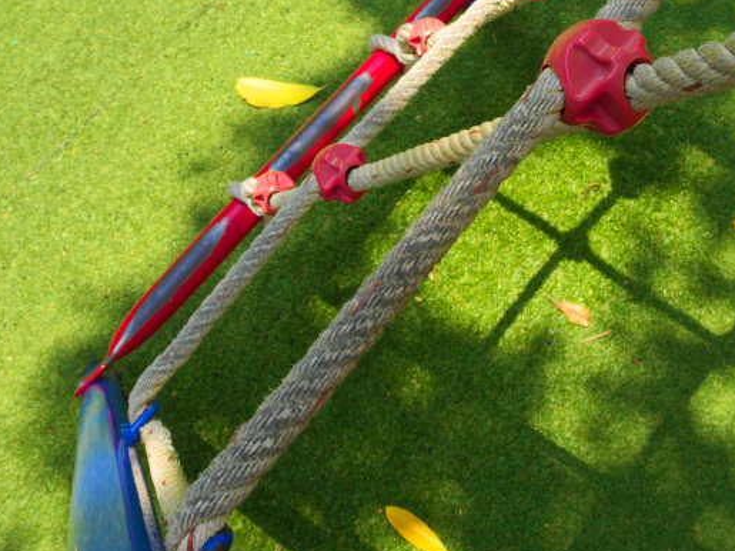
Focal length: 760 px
How wide is the yellow fallen leaf @ (273, 92) where the fingers would close on it in cm? Answer: 2.9 cm
Determine whether the large red plastic clamp @ (597, 74) is narrower than 5 cm. Answer: no
What would the yellow fallen leaf @ (273, 92) measure tip to tip in cm? Answer: 9.5 cm
Checking: how far is the large red plastic clamp @ (597, 74) from my camera right now in cm? Answer: 40.6 cm
I'd like the distance from the camera to the red metal bar @ (289, 164). Answer in cm. Answer: 66.8 cm
